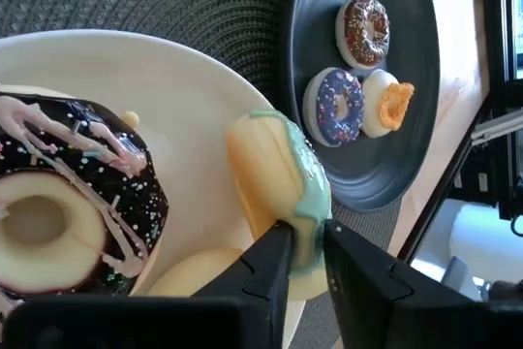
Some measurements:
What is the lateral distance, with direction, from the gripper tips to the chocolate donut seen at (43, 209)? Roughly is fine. Left 0.08 meters.
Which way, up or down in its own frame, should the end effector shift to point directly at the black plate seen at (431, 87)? Up.
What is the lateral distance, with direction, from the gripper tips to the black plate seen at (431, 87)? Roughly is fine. Right 0.14 meters.
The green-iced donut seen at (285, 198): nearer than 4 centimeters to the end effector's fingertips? Yes.
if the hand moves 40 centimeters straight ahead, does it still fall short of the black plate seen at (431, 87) No.
